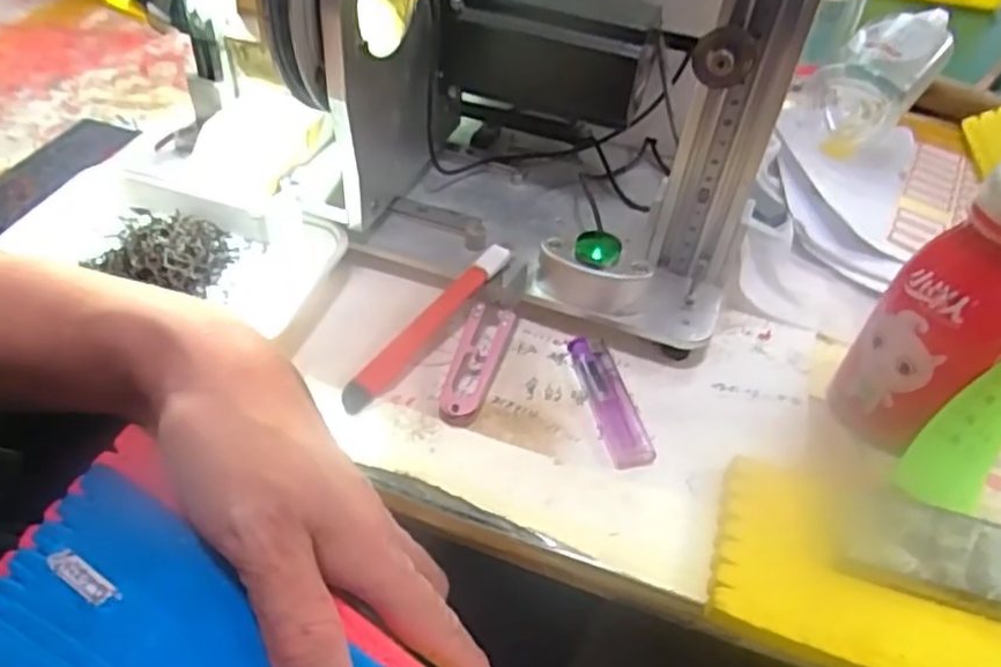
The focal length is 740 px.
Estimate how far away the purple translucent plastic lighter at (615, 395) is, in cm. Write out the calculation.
Edge pixels: (582, 337), (637, 467)
Real size across the view ≈ 6.8 cm
Apparent size = √((637 - 582)² + (467 - 337)²) = 141 px
Distance = focal length · real size / apparent size = 740 · 6.8 / 141 = 35.7 cm
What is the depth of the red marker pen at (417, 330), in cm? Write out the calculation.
Edge pixels: (507, 249), (345, 411)
Real size across the view ≈ 11.8 cm
Apparent size = √((507 - 345)² + (411 - 249)²) = 229 px
Distance = focal length · real size / apparent size = 740 · 11.8 / 229 = 38.1 cm
